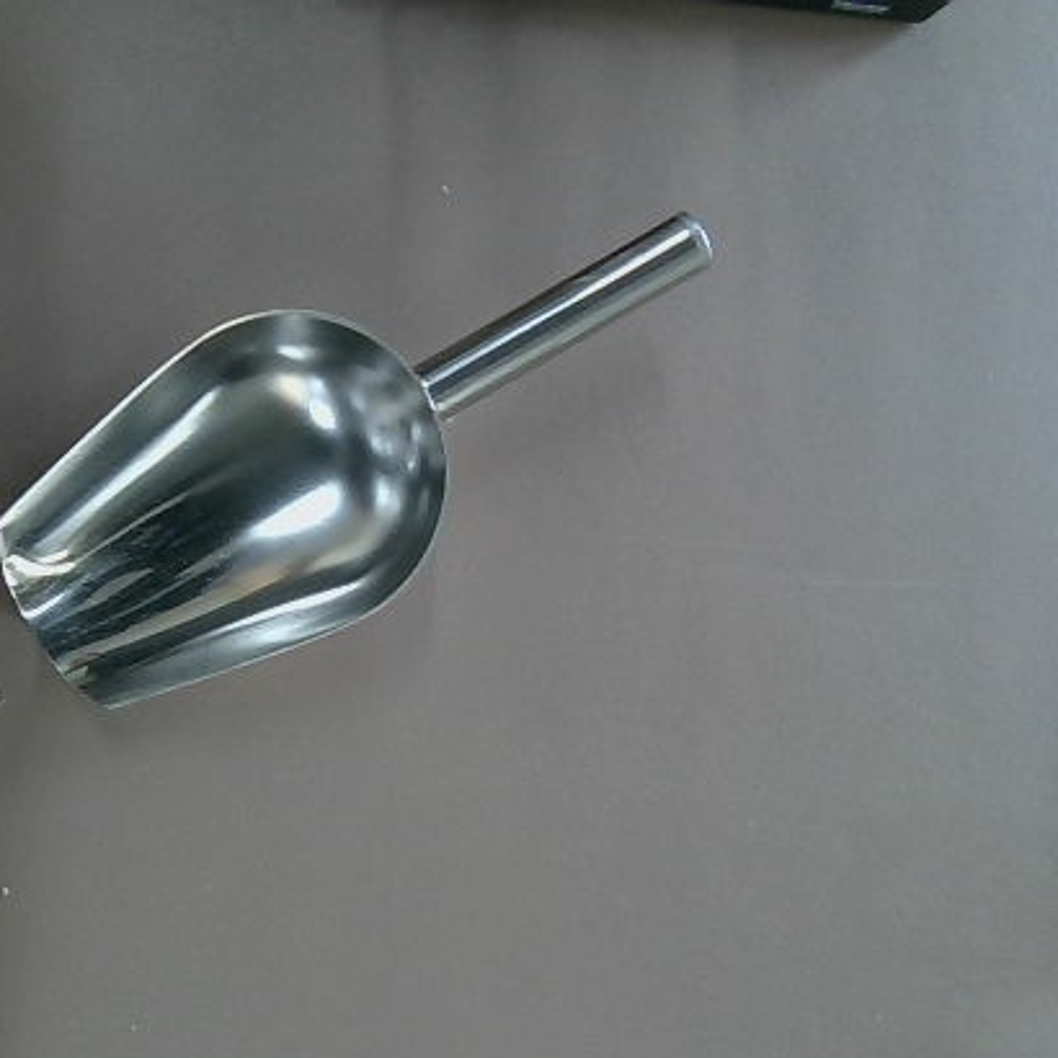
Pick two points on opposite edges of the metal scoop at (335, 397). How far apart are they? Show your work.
True size ≈ 8.0 cm
Opposite edges: (263, 313), (438, 517)
Apparent size = √((438 - 263)² + (517 - 313)²) = 269 px
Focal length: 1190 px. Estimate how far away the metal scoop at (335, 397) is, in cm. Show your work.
Depth = focal length · true size / apparent size = 1190 · 8.0 / 269 = 35.4 cm
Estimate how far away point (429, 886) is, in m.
0.401
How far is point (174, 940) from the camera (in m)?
0.393
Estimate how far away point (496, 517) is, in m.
0.403
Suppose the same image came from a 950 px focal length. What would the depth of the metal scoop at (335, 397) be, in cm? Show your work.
Depth = focal length · true size / apparent size = 950 · 8.0 / 269 = 28.3 cm
